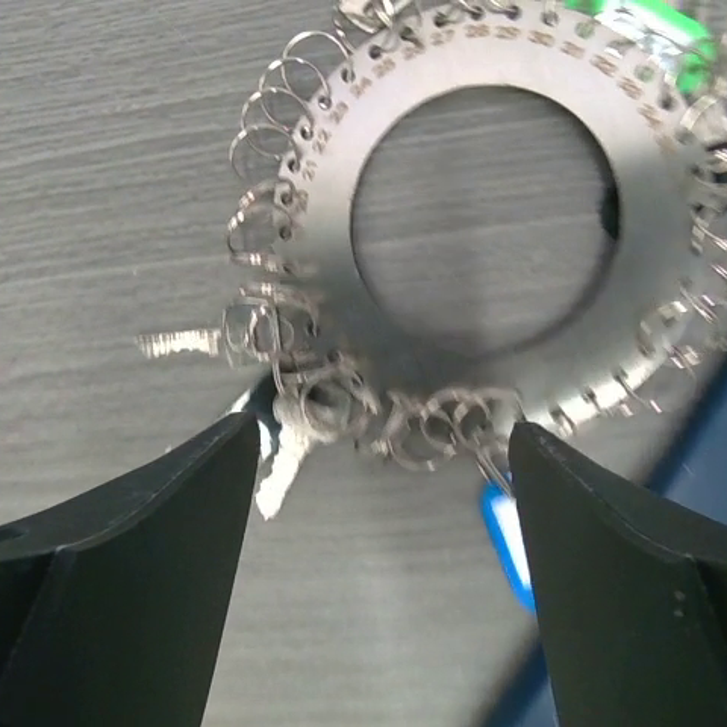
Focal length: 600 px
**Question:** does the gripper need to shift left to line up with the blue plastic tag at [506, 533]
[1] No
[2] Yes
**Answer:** 1

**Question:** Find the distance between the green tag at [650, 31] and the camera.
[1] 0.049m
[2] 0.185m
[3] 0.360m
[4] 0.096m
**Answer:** 2

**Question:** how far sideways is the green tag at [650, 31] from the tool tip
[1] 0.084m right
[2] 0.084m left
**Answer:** 1

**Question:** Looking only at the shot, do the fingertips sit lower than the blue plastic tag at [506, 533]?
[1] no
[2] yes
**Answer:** 1

